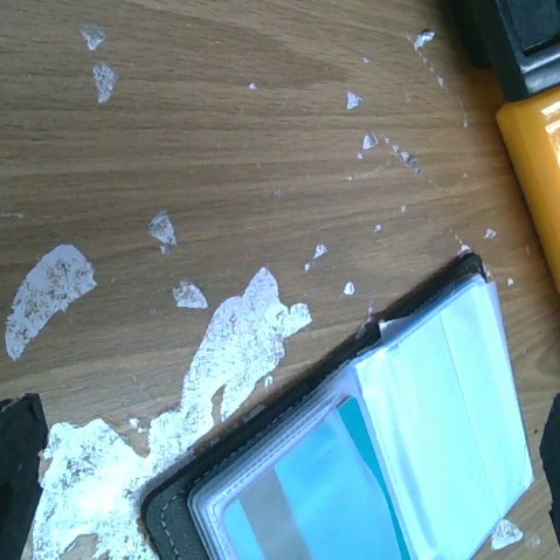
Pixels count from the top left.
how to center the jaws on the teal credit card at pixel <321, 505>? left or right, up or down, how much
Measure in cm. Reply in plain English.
0.9 centimeters to the right and 6.4 centimeters down to line up with the teal credit card at pixel <321, 505>.
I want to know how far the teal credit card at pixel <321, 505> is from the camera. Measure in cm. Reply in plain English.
I'd say 15.4 centimeters.
